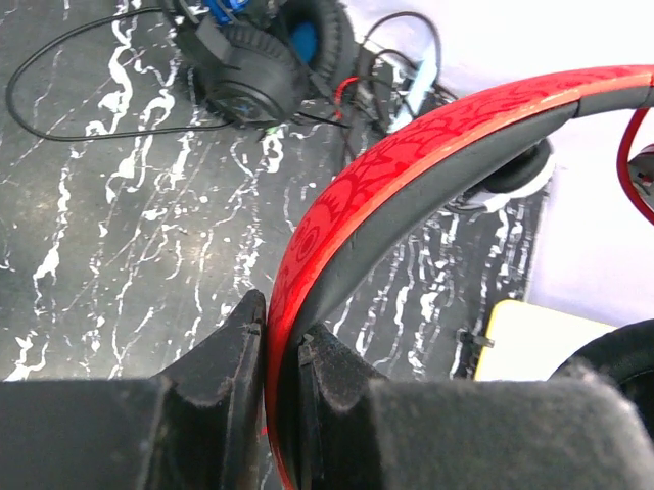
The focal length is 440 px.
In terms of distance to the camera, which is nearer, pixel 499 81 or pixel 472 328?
pixel 499 81

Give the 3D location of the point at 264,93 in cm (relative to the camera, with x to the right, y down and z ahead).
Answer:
(-5.6, -13.3, 38.5)

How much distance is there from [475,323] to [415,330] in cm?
13.6

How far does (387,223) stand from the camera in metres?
0.098

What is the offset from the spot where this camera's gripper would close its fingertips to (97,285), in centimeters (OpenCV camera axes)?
(-19.2, 1.8, 23.5)

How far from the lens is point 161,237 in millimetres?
418

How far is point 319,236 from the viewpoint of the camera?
10.1 centimetres

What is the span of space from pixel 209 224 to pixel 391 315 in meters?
0.286

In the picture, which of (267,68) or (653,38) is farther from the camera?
(653,38)

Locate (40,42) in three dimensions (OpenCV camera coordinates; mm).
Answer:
(-243, -173, 352)

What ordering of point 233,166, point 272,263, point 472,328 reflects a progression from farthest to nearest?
1. point 472,328
2. point 272,263
3. point 233,166

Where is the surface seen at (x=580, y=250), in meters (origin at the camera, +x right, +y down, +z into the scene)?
(0.436, 0.010, 0.801)

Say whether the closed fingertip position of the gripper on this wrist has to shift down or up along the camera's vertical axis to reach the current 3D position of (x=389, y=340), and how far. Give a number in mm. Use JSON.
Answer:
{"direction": "down", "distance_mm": 110}

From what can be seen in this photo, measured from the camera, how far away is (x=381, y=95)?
0.582m

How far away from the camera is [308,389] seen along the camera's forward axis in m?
0.079

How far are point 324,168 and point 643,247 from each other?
0.541 meters

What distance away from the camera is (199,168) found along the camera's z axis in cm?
44.0

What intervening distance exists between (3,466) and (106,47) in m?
0.444

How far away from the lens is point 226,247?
18.10 inches

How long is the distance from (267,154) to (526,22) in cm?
32.6

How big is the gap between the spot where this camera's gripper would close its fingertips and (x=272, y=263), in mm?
347

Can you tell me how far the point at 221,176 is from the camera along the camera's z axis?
1.489 feet

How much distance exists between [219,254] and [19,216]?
0.184m

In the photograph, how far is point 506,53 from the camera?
57.4 cm

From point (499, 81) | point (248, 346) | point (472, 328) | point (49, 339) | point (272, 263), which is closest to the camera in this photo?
point (248, 346)

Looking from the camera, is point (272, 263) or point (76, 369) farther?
point (272, 263)

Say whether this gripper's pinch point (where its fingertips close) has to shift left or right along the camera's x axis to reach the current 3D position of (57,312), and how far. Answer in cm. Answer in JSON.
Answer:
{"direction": "left", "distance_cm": 21.9}
